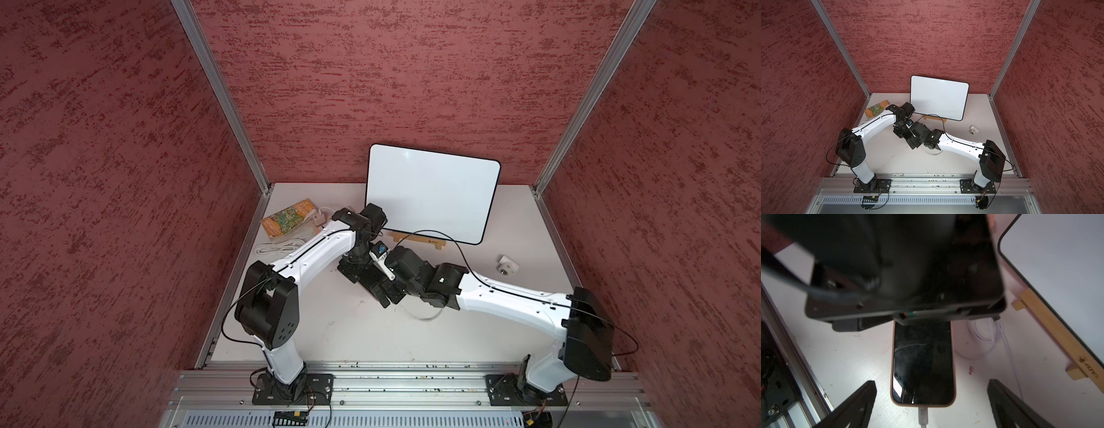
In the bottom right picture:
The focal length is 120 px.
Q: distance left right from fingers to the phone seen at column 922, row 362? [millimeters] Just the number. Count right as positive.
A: -10
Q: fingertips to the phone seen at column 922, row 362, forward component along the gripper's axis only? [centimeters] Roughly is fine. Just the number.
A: 4
